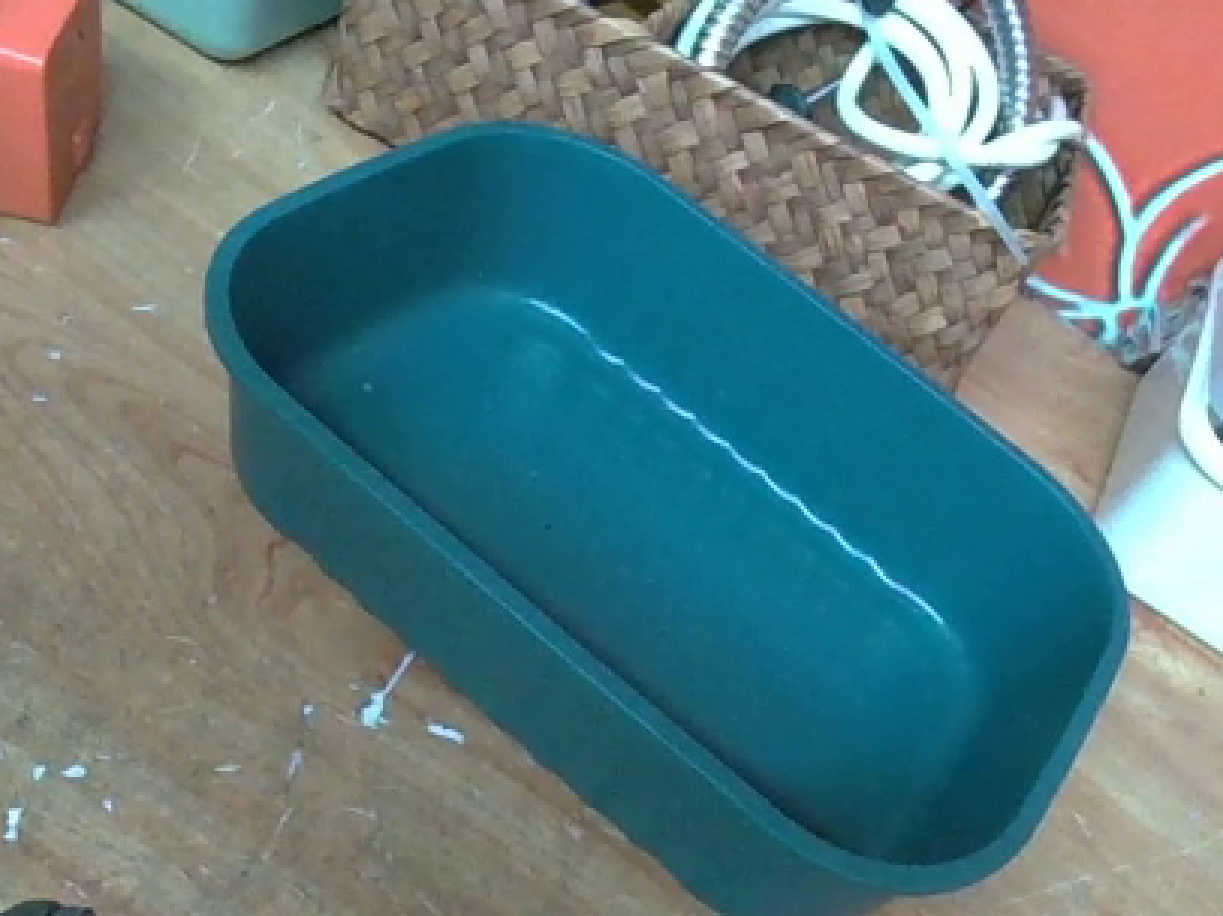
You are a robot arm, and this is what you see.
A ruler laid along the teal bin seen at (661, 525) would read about 9.5 inches.
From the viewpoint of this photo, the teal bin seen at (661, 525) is 14.4 inches away.
